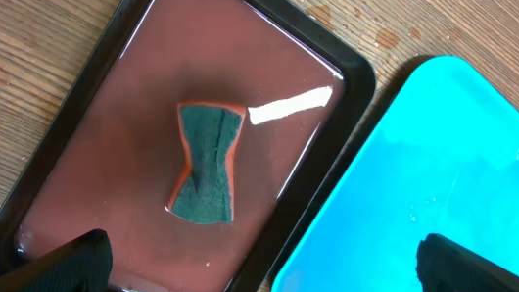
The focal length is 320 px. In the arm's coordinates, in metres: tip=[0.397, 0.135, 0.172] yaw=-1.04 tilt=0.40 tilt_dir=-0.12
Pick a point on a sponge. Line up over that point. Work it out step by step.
Sponge: at (208, 163)
Where the gripper would land: (214, 153)
Gap right in the picture ≈ -0.005 m
Gap up in the picture ≈ -0.007 m
Picture right, in the arm's axes = (cos(yaw), sin(yaw)) = (cos(-1.04), sin(-1.04)) = (0.506, -0.862)
Picture up, in the arm's axes = (-sin(yaw), cos(yaw)) = (0.862, 0.506)
Move = gap right * picture right + gap up * picture up = -0.005 * (0.506, -0.862) + (-0.007) * (0.862, 0.506) = (-0.009, 0.001) m
Target = tip + move = (0.397, 0.135) + (-0.009, 0.001) = (0.388, 0.136) m
Length of the move = sqrt((-0.009)^2 + 0.001^2) = 0.009 m
Lined up to begin with (within 0.02 m)? 0.009 < 0.02, so yes
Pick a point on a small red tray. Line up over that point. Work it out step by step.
Small red tray: at (70, 193)
Where the gripper would land: (214, 153)
Gap right in the picture ≈ -0.110 m
Gap up in the picture ≈ -0.033 m
Picture right, in the arm's axes = (cos(yaw), sin(yaw)) = (cos(-1.04), sin(-1.04)) = (0.506, -0.862)
Picture up, in the arm's axes = (-sin(yaw), cos(yaw)) = (0.862, 0.506)
Move = gap right * picture right + gap up * picture up = -0.110 * (0.506, -0.862) + (-0.033) * (0.862, 0.506) = (-0.084, 0.078) m
Target = tip + move = (0.397, 0.135) + (-0.084, 0.078) = (0.313, 0.213) m
Length of the move = sqrt((-0.084)^2 + 0.078^2) = 0.115 m
Lined up to begin with (within 0.02 m)? 0.115 >= 0.02, so no
